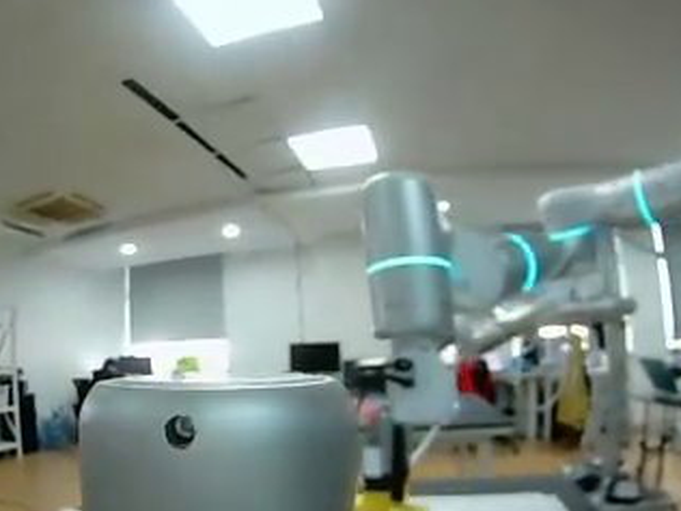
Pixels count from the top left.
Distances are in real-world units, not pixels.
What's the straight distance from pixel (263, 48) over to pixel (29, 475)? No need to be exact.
386cm
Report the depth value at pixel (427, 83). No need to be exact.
278cm
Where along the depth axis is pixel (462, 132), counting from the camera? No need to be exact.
346cm
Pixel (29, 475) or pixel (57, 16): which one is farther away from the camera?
pixel (29, 475)
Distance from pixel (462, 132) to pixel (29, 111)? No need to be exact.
309cm
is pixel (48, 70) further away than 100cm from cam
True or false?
true
